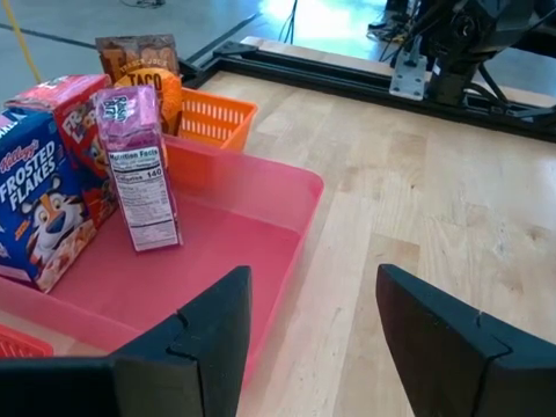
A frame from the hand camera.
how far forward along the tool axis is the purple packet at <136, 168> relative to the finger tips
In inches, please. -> 6.2
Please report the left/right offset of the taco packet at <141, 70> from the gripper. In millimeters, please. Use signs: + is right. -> -154
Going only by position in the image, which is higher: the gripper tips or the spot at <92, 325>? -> the gripper tips
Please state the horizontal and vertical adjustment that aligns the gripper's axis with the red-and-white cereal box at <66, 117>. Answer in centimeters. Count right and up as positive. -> -16.7, 2.7
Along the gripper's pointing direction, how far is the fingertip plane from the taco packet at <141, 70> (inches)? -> 12.7
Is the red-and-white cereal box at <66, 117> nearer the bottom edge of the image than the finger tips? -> no
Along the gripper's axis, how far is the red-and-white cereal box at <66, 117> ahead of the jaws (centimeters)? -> 18.6
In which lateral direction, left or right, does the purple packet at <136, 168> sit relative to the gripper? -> left
